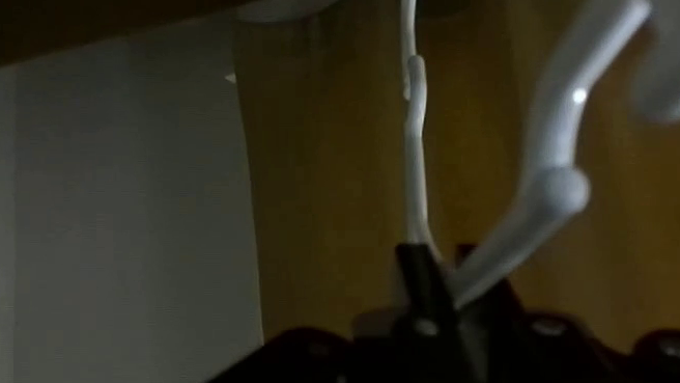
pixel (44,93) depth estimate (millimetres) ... 1841
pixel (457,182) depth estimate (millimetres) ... 1279
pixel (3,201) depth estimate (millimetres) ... 1794
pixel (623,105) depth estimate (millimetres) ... 1172
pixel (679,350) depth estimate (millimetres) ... 121
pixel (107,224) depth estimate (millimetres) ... 1713
